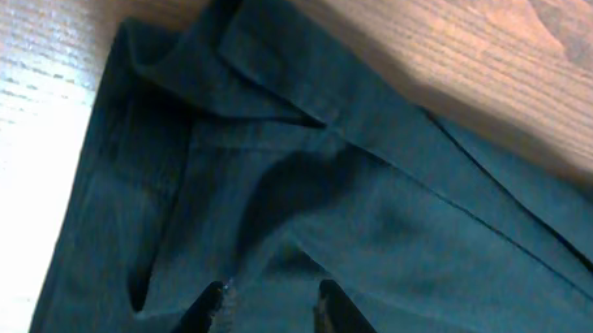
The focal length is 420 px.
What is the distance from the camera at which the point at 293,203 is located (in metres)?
0.17

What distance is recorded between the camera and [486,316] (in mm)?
221

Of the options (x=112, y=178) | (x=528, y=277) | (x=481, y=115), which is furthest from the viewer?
(x=528, y=277)

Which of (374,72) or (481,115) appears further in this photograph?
(481,115)

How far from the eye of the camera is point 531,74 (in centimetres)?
19.1

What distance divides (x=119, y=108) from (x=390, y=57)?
10.2 cm

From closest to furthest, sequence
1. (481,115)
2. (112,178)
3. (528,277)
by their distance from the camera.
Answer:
(112,178) → (481,115) → (528,277)

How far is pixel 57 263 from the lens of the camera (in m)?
0.15

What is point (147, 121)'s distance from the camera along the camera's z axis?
143 millimetres

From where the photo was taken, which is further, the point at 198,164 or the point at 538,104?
the point at 538,104

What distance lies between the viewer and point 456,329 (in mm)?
222

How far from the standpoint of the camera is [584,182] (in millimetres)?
228

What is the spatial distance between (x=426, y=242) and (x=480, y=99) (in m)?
0.07

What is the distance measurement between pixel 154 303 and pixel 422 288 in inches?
4.74

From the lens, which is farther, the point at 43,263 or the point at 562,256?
the point at 562,256

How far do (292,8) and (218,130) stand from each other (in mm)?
50

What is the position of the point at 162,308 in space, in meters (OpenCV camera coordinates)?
(-0.052, 0.055, 0.163)

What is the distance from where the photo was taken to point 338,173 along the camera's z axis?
0.559 ft

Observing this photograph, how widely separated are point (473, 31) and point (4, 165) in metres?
0.18

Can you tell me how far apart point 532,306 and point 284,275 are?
0.453 feet

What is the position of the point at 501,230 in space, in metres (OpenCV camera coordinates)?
(0.095, 0.030, 0.205)

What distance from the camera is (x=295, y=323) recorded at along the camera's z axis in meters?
0.19

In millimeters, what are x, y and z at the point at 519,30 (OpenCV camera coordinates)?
(92, -57, 180)
